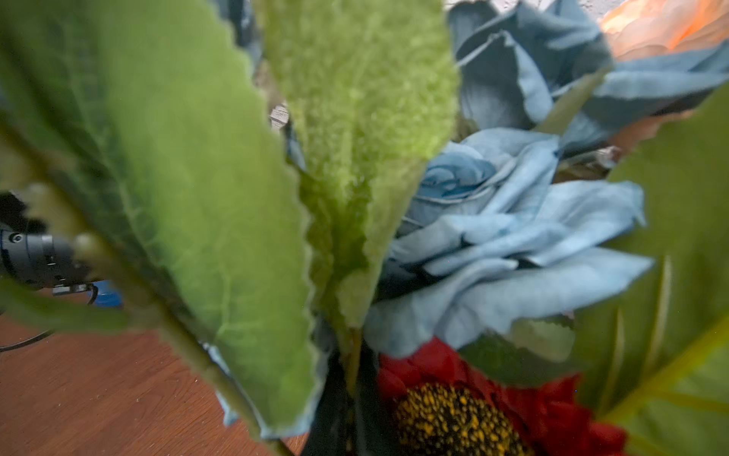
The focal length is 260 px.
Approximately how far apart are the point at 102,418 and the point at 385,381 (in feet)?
1.321

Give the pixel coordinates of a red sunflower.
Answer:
[454, 418]

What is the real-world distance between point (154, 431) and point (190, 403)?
38 millimetres

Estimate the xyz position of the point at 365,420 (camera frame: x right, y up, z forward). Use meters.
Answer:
(0.004, -0.047, 0.065)

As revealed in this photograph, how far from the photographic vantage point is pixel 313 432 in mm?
61

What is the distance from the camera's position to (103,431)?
0.286m

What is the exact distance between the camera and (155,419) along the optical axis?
0.300 meters

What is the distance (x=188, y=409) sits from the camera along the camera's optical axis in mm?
313

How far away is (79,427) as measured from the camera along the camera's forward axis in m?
0.286

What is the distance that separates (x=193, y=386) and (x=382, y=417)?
375mm

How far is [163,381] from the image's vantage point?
0.332 meters

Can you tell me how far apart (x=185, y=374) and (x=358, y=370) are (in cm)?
37.5

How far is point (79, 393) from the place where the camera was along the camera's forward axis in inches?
12.19

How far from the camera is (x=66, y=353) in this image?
1.122ft

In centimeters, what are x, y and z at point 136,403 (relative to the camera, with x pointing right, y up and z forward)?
(-25.9, -20.7, 31.0)
